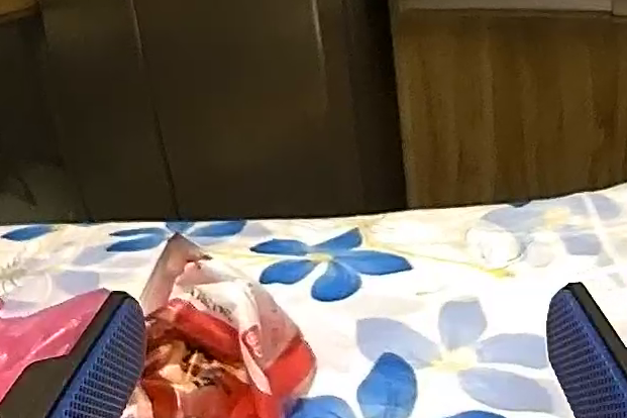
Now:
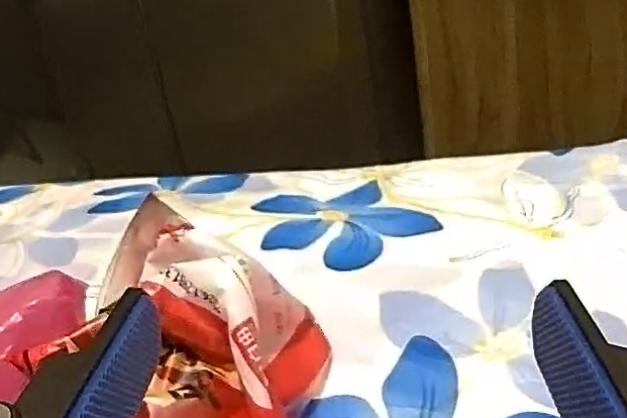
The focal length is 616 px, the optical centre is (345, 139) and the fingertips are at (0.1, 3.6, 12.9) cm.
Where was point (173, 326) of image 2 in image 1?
[195, 332]
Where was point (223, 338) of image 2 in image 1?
[234, 342]
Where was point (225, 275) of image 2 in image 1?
[237, 293]
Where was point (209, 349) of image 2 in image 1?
[223, 351]
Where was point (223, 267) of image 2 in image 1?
[235, 287]
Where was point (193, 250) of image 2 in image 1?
[212, 275]
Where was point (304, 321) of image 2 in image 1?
[295, 337]
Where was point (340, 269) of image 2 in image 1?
[325, 299]
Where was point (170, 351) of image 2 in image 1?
[192, 352]
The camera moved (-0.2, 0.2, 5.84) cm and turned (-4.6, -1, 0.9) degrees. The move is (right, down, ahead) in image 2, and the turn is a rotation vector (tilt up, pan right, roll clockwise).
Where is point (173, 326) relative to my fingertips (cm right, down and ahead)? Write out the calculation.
Same point in image 1: (195, 332)
Lens distortion: too large to triangulate
Estimated depth ≈ 16.7 cm
Right of the camera ≈ -5.0 cm
Down from the camera ≈ 5.4 cm
Offset = (right, down, depth) - fingertips = (-5.0, 5.4, 16.7) - (0.1, 3.6, 12.9) = (-5.1, 1.8, 3.8) cm
Between the fingers? no
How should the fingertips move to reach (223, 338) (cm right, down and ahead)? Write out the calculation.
Same point in image 1: (234, 342)
Lens distortion: small
Without the rotation = (234, 342) rotated by (4.6, 1, -0.9) degrees = (250, 290)
Shift in y = 290 - 338 = -48 px
Pixels from centre = 290 - 139 = 151 px
Depth = (focal length × move down - pixels from centre × move ahead) / shift = (616 × 0.2 - 151 × 5.84) / (-48) = (123.2 - 881.84) / (-48) = -758.64 / (-48) = 15.8 cm
Right of the camera ≈ -3.3 cm
Down from the camera ≈ 5.4 cm
Offset = (right, down, depth) - fingertips = (-3.3, 5.4, 15.8) - (0.1, 3.6, 12.9) = (-3.4, 1.8, 2.9) cm
Between the fingers? no
